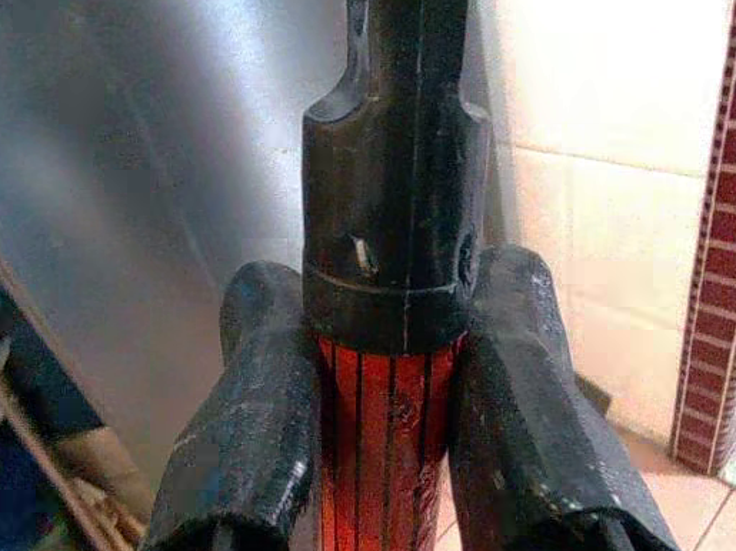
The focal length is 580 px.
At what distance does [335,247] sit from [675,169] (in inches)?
29.34

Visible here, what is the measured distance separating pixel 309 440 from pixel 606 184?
31.80 inches

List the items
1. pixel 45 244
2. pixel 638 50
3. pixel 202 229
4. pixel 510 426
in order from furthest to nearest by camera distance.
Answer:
1. pixel 638 50
2. pixel 202 229
3. pixel 45 244
4. pixel 510 426

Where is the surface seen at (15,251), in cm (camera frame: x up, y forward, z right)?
(1.9, 45.8, -28.9)

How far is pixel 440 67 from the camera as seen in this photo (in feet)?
0.20

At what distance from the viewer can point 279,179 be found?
1.975ft

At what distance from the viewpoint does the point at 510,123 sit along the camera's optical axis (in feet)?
2.82

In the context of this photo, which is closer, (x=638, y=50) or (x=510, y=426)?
(x=510, y=426)

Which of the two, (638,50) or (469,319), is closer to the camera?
(469,319)

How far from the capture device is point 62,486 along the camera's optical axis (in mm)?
784

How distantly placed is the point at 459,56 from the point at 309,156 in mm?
20

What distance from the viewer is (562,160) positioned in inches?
32.59

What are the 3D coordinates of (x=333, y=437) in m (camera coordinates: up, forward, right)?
(-0.023, 0.083, -0.005)

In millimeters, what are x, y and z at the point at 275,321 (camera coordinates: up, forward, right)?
(-6, 79, -13)

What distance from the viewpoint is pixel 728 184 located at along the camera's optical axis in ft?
2.19

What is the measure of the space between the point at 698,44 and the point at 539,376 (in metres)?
0.68

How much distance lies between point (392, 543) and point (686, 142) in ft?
2.33

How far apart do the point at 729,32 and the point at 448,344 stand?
66.6 centimetres

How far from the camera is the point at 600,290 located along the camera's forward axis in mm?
894

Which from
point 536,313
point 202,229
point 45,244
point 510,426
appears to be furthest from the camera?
point 202,229

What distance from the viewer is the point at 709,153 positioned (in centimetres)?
66.5

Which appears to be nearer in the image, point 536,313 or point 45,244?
point 536,313

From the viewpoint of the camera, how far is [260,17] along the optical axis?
0.53 metres
